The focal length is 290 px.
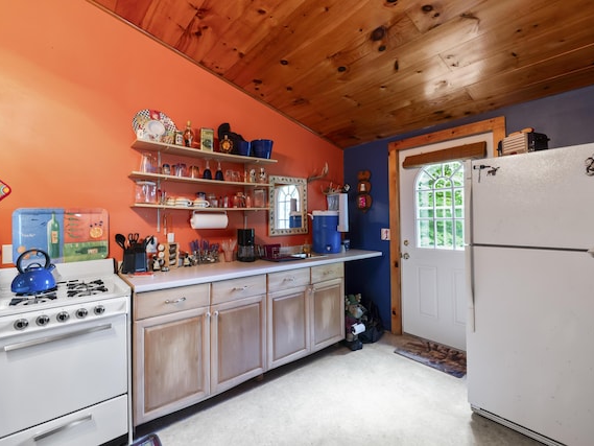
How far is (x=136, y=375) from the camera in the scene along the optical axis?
5.54 ft

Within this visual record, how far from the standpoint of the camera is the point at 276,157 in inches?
123

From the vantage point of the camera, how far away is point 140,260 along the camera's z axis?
212 cm

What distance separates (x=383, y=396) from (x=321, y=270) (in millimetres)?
1085

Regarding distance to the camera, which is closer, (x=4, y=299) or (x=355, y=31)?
(x=4, y=299)

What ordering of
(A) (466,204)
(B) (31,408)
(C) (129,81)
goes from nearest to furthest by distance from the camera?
1. (B) (31,408)
2. (A) (466,204)
3. (C) (129,81)

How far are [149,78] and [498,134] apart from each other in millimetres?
2963

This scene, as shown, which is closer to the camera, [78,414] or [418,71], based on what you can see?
[78,414]

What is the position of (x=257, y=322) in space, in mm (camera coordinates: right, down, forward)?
(-306, 764, 2215)

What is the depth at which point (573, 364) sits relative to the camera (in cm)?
152

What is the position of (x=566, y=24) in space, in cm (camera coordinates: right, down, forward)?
(153, -112, 164)

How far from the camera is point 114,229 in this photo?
2.19 m

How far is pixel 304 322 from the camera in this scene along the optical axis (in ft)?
8.31

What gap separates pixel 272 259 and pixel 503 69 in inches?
89.8

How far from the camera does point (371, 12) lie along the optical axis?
70.7 inches

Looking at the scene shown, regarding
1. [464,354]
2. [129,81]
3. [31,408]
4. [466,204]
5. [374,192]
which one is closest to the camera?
[31,408]

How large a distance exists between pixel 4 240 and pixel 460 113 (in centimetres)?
363

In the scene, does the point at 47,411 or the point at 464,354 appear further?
the point at 464,354

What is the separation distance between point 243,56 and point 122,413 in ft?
8.61

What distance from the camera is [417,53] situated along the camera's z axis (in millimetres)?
2022

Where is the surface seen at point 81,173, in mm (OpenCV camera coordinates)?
(-1561, -356, 2079)

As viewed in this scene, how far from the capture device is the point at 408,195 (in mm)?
3130

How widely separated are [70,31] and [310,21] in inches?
67.5
